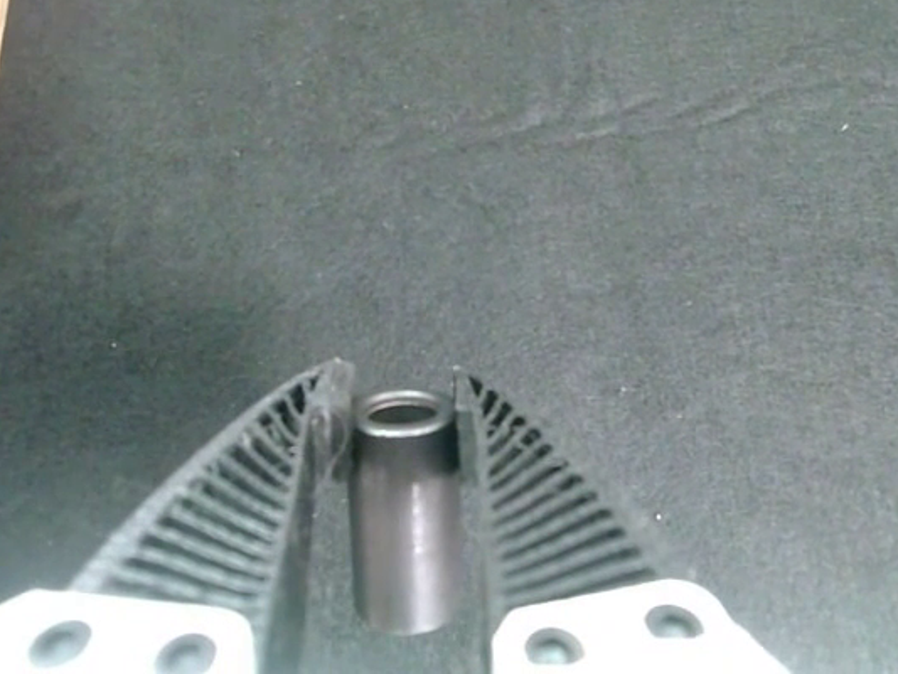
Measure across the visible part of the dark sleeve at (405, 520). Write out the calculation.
Actual size ~ 4.0 cm
Opposite edges: (405, 391), (405, 634)
Size in pixels = 634 - 391 = 243 px
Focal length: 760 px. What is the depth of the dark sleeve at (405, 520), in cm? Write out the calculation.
Depth = focal length * actual size / size in pixels = 760 * 4.0 / 243 = 12.5 cm
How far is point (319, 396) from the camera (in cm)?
12.1
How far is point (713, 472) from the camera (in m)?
0.20
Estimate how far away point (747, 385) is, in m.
0.21
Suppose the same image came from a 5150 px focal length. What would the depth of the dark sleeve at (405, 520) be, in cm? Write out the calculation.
Depth = focal length * actual size / size in pixels = 5150 * 4.0 / 243 = 84.8 cm
